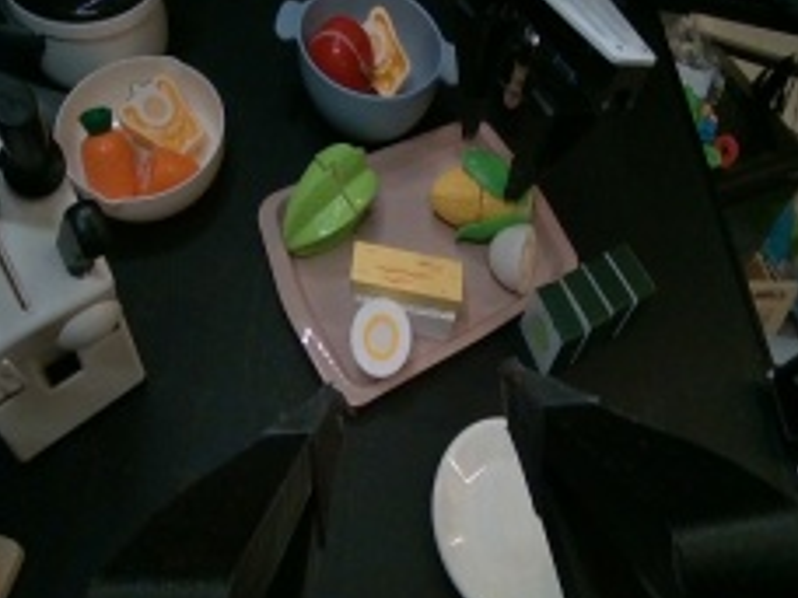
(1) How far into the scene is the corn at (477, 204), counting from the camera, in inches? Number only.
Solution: 16.6
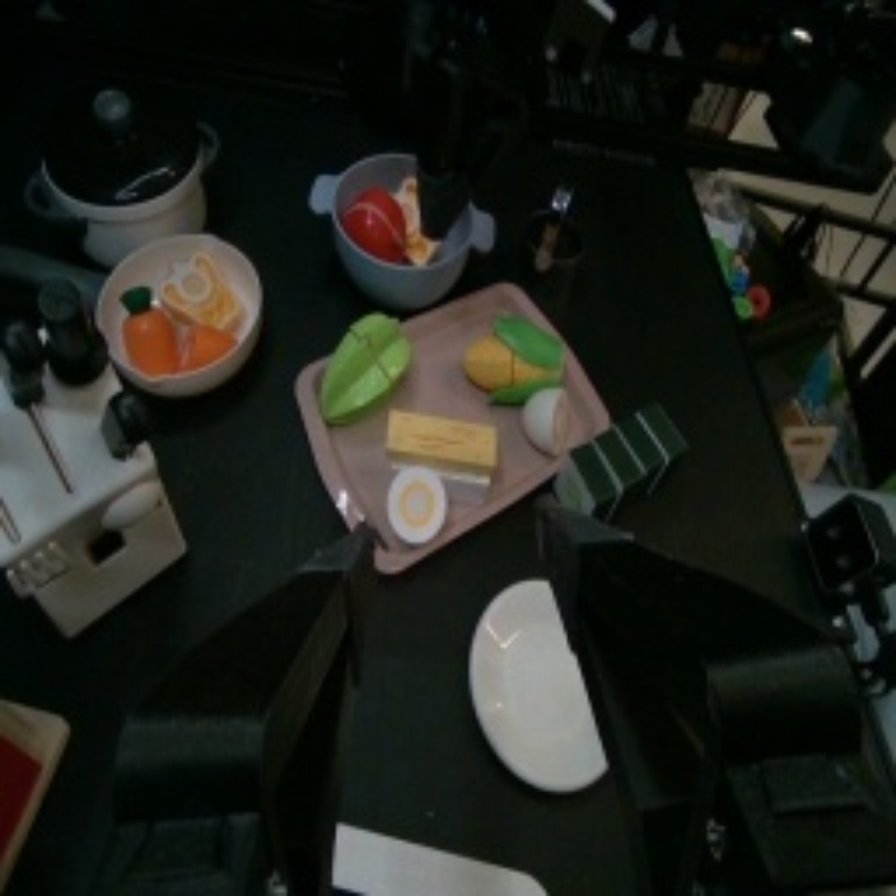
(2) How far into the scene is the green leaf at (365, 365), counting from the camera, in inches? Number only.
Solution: 16.0
